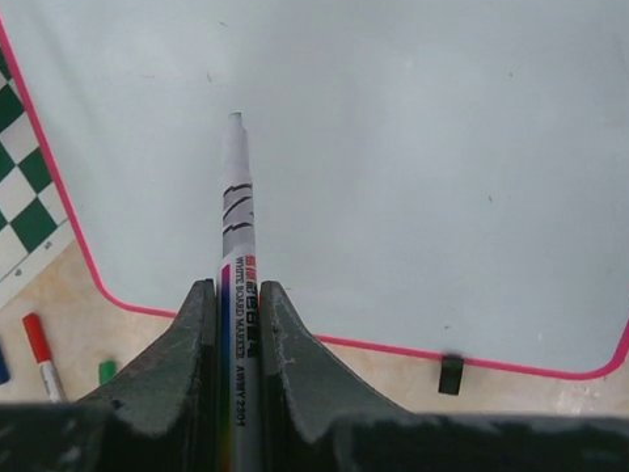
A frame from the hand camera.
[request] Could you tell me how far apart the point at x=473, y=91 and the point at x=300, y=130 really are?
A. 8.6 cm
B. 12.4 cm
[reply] A
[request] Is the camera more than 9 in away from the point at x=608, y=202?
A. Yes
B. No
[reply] A
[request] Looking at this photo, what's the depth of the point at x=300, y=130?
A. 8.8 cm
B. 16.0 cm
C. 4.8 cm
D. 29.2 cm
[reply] D
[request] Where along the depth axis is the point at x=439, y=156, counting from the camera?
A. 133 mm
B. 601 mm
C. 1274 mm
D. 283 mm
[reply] D
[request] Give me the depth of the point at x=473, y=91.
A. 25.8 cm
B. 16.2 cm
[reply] A
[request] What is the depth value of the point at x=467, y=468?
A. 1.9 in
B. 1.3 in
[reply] B
